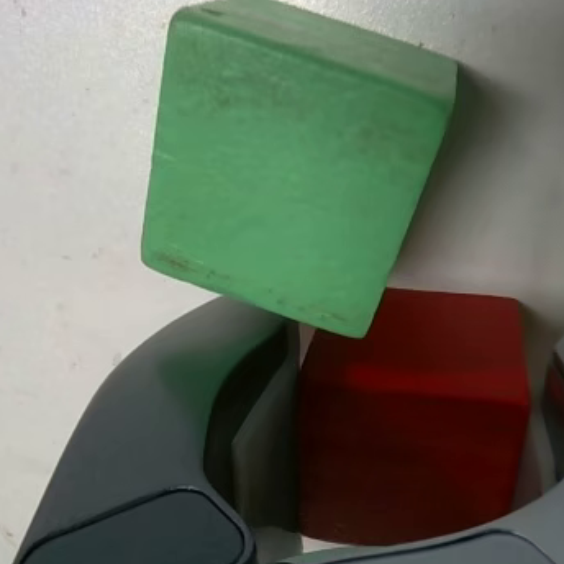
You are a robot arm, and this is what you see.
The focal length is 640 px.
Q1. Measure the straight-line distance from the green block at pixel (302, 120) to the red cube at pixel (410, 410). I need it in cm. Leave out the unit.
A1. 5.0

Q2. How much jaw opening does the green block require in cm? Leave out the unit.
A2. 3.8

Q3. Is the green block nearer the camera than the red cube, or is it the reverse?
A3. green block

